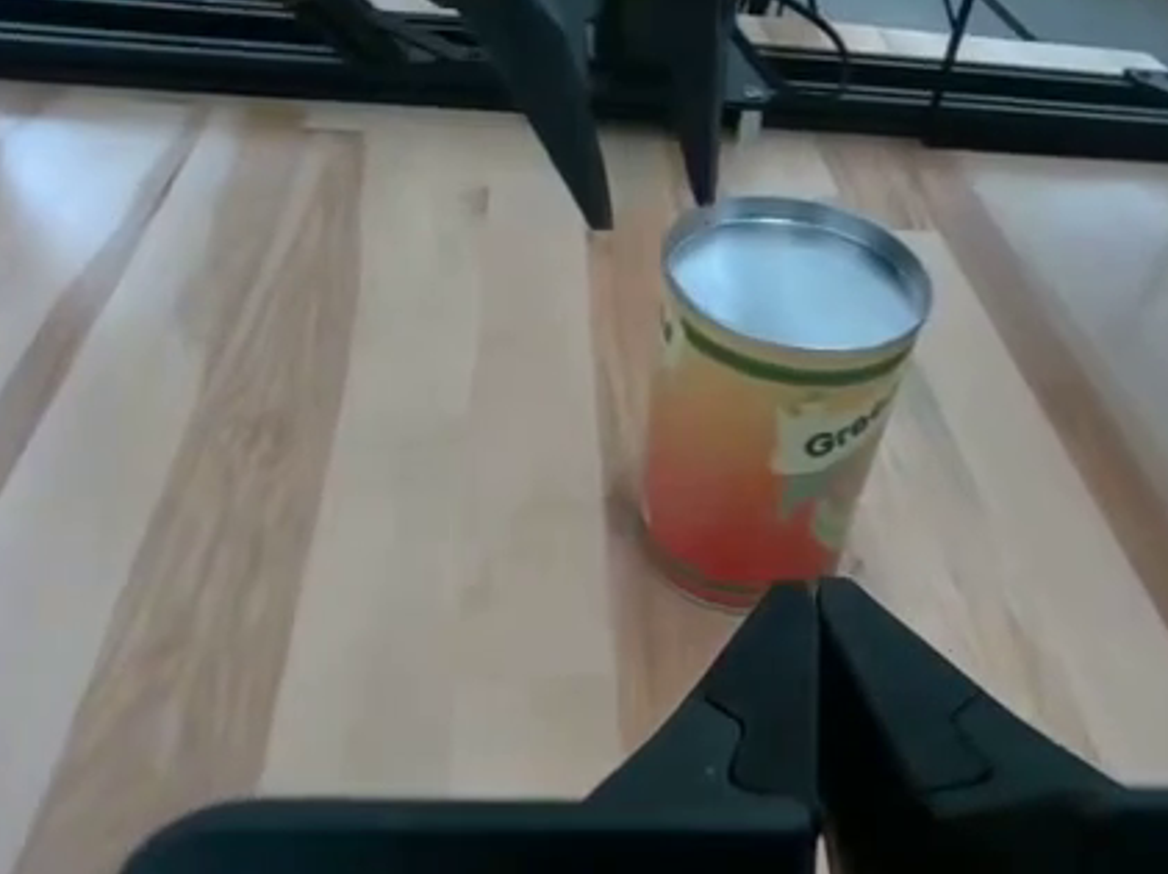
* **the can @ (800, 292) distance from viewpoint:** 9 in
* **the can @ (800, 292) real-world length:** 5 in
